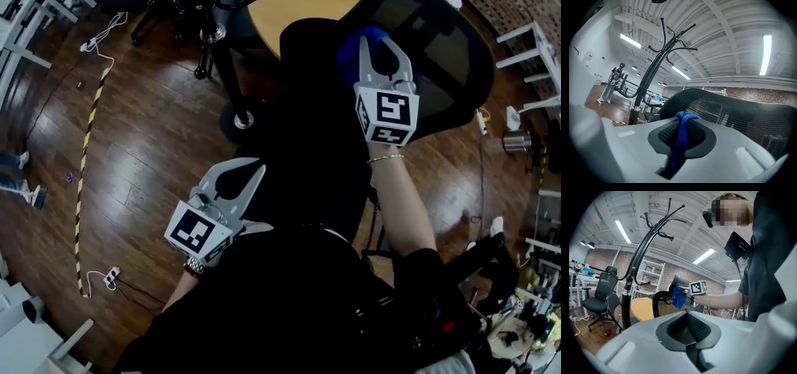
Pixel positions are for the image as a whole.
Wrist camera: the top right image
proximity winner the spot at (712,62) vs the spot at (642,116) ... spot at (642,116)
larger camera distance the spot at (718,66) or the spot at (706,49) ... spot at (718,66)
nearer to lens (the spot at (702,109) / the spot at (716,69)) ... spot at (702,109)
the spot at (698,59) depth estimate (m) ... 2.20
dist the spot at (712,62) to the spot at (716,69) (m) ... 0.49
